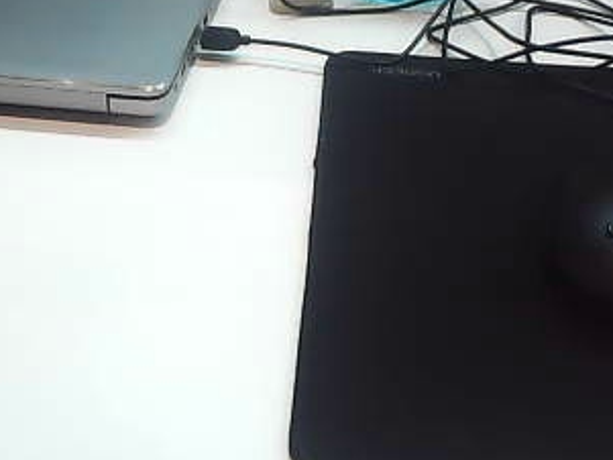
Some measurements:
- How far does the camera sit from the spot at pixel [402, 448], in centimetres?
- 27.8 cm.
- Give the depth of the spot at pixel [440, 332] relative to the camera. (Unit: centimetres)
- 31.9 cm.
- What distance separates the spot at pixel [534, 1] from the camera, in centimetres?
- 56.7 cm.
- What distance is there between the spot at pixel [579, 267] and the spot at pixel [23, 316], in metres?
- 0.193 m.
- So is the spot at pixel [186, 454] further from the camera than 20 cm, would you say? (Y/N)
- Y.
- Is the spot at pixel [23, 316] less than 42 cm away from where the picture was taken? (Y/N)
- Y.
